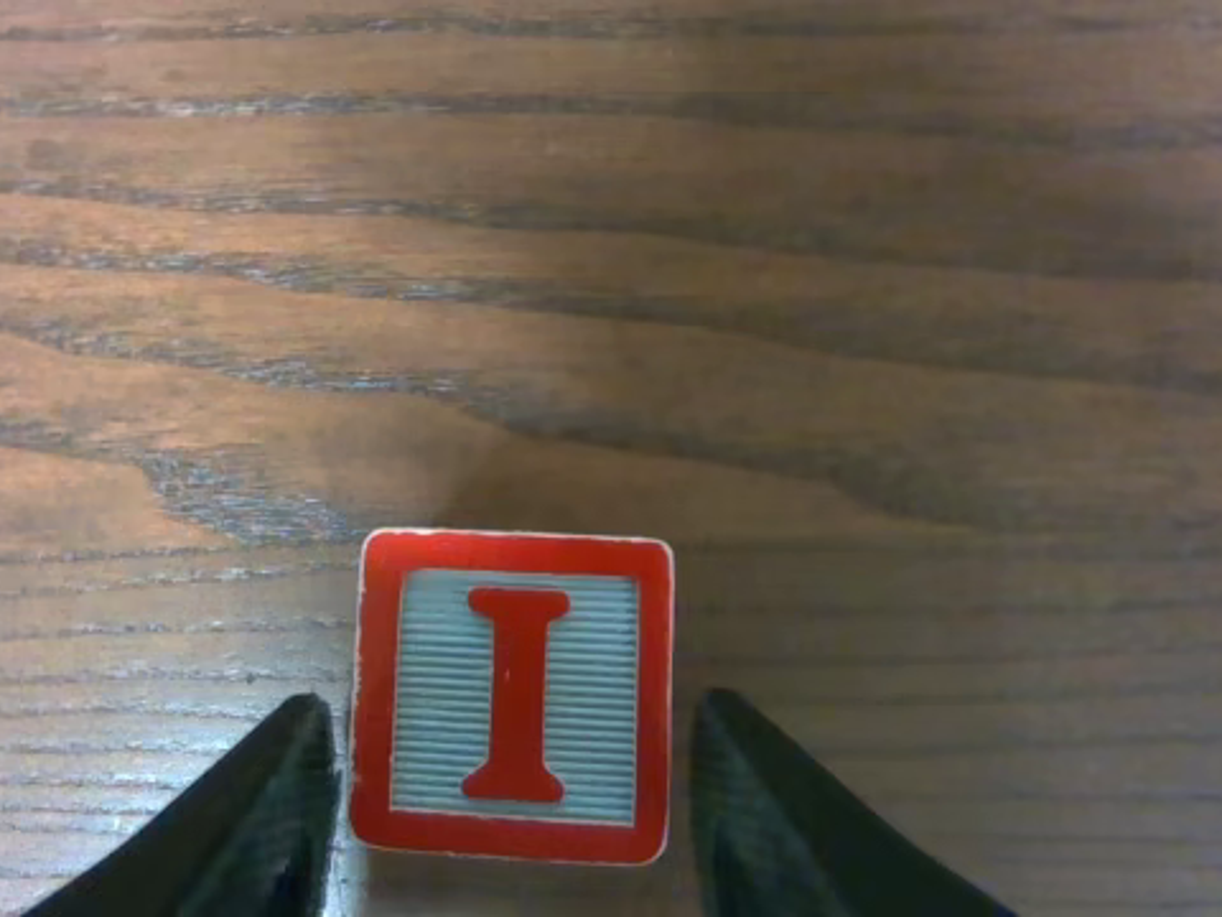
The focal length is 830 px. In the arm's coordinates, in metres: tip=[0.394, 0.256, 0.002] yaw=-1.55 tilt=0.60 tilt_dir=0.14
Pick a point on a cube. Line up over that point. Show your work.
Cube: at (512, 696)
Spot straight below the gripper: (499, 757)
Offset right in the image ~ 0.003 m
Offset up in the image ~ 0.009 m
Image right, in the arm's axes = (cos(yaw), sin(yaw)) = (cos(-1.55), sin(-1.55)) = (0.021, -1.000)
Image up, in the arm's axes = (-sin(yaw), cos(yaw)) = (1.000, 0.021)
Move = offset right * image right + offset up * image up = 0.003 * (0.021, -1.000) + 0.009 * (1.000, 0.021) = (0.009, -0.003) m
Goal = tip + move = (0.394, 0.256) + (0.009, -0.003) = (0.403, 0.253) m
Length of the move = sqrt(0.009**2 + (-0.003)**2) = 0.009 m
Already lined up (within 0.02 m)? 0.009 < 0.02, so yes
